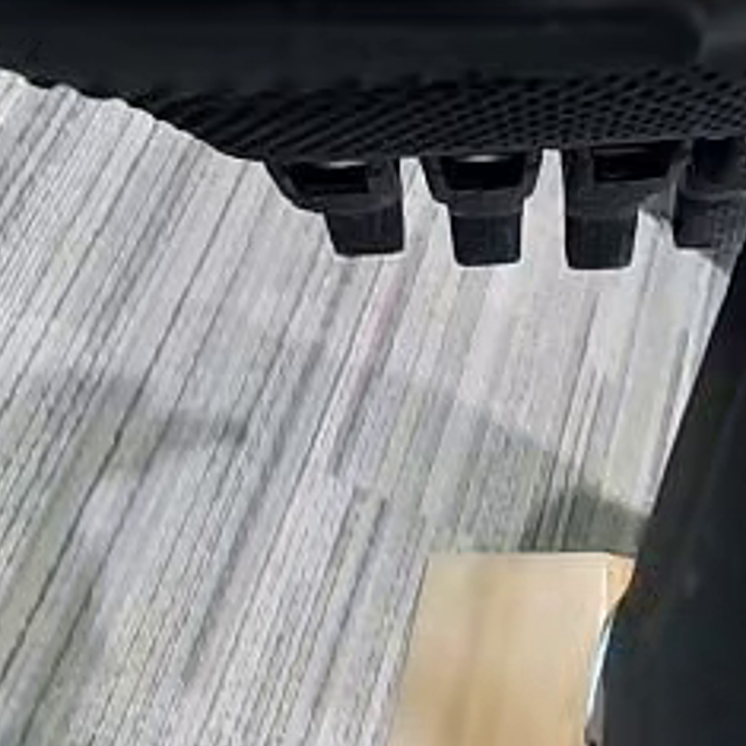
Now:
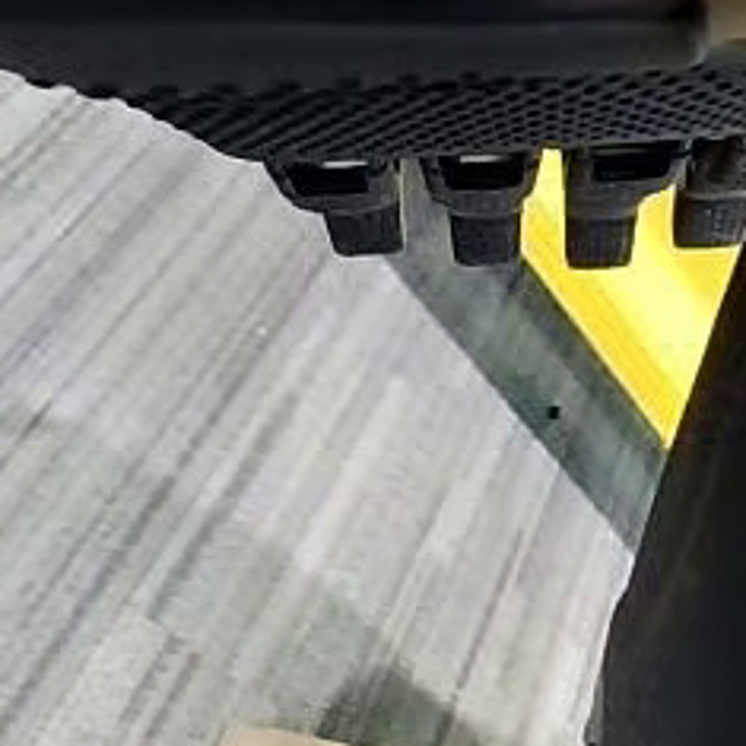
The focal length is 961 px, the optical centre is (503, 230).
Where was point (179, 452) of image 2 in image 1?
[319, 317]
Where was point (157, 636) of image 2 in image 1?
[342, 489]
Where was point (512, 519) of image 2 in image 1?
[673, 319]
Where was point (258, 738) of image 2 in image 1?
[459, 564]
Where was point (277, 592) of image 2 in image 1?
[448, 431]
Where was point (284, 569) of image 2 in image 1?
[449, 409]
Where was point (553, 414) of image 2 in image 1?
hidden
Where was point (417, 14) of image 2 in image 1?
on the gripper
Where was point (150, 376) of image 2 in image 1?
[278, 253]
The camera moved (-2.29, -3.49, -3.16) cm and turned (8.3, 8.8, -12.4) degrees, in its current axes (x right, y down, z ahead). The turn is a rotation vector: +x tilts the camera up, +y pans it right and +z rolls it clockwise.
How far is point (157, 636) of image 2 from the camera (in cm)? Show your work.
Match in image 1: (342, 489)
Lens distortion: small
Corrected for the turn = (342, 489) rotated by (-8.3, -8.8, 12.4) degrees = (100, 598)
Parallax in x = 100 - 157 = -57 px
Pixels from centre = 100 - 503 = -403 px
Depth = (focal length * move right - pixels from centre * move ahead) / parallax = (961 * (-2.29) - (-403) * (-3.16)) / (-57) = (-2200.69 - 1273.48) / (-57) = -3474.17 / (-57) = 61.0 cm
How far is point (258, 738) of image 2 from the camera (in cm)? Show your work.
Match in image 1: (459, 564)
Lens distortion: small
Corrected for the turn = (459, 564) rotated by (-8.3, -8.8, 12.4) degrees = (208, 704)
Parallax in x = 208 - 258 = -50 px
Pixels from centre = 208 - 503 = -295 px
Depth = (focal length * move right - pixels from centre * move ahead) / parallax = (961 * (-2.29) - (-295) * (-3.16)) / (-50) = (-2200.69 - 932.2) / (-50) = -3132.89 / (-50) = 62.7 cm
